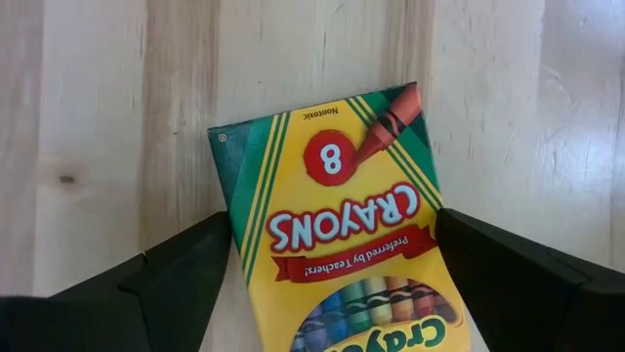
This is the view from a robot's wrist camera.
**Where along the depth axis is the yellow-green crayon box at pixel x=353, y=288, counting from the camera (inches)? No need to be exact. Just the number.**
4

